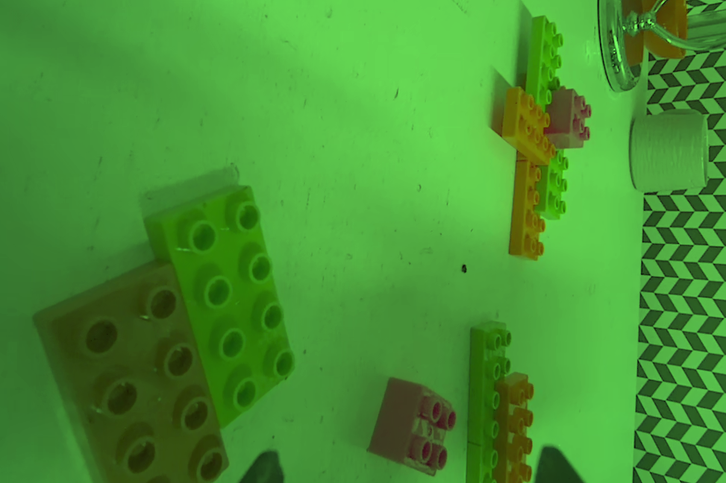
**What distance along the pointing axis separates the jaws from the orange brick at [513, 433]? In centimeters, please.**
14.2

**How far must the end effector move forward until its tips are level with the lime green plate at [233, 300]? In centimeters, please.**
6.1

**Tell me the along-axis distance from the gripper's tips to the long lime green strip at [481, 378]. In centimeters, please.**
15.2

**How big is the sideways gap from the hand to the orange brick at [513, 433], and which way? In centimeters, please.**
8.2 to the right

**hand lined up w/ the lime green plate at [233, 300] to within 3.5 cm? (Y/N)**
N

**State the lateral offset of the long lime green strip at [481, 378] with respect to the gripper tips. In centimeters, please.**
6.2 to the right

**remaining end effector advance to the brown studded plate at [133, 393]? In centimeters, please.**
2.9

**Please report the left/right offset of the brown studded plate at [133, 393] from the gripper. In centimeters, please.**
6.4 to the left

